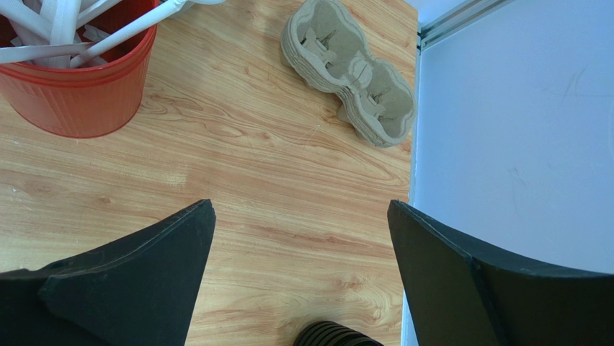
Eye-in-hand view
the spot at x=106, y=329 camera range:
0.070 m
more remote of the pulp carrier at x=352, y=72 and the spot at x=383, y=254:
the spot at x=383, y=254
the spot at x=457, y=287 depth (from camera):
0.084 m
